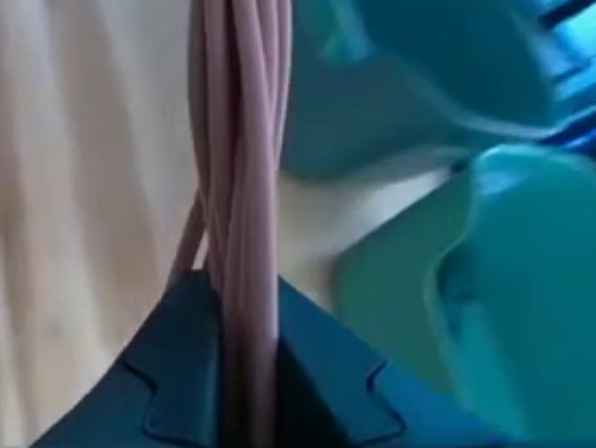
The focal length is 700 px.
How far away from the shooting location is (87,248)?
0.321 metres

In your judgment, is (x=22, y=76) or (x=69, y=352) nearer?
(x=69, y=352)

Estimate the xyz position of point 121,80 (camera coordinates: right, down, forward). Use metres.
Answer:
(-0.099, -0.080, 0.377)

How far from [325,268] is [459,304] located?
0.121 meters

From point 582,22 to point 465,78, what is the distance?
3.249 meters

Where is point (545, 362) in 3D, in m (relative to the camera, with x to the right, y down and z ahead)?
(0.164, 0.093, 0.515)

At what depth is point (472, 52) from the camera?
52.8cm

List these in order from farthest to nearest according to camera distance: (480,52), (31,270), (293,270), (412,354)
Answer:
1. (480,52)
2. (293,270)
3. (412,354)
4. (31,270)

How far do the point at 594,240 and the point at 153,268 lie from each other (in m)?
0.300

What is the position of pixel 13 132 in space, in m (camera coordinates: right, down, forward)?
(-0.135, -0.043, 0.313)

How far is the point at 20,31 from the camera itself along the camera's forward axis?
338 millimetres

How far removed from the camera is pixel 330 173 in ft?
1.471

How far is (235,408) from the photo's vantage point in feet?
0.277

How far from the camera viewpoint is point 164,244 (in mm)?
357

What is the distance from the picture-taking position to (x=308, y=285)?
427mm

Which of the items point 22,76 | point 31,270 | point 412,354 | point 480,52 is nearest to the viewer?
point 31,270

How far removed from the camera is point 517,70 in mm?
507

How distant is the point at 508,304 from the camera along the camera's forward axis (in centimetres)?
52.5

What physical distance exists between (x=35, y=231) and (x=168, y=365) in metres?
0.255

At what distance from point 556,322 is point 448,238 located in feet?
0.605

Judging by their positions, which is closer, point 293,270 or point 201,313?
point 201,313

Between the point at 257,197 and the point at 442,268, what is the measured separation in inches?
17.25

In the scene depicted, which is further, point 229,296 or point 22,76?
point 22,76
